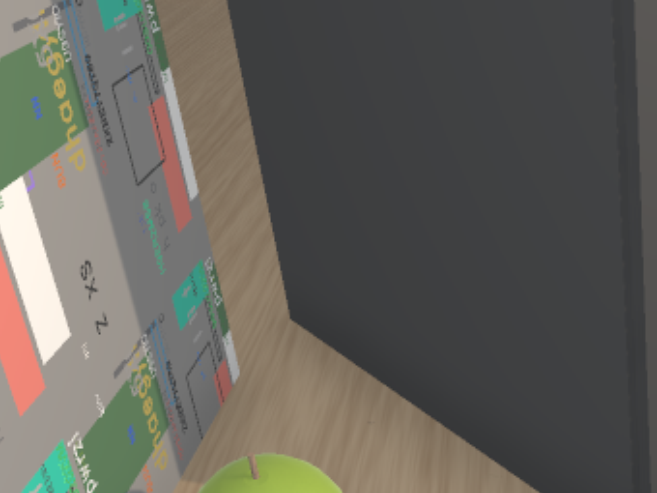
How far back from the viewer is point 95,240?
0.345 meters

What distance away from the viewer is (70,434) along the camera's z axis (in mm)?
324

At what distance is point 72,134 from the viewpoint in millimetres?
331

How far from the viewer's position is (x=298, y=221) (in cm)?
48.0

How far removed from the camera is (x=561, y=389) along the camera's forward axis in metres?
0.347

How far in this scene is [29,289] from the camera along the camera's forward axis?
0.987 ft
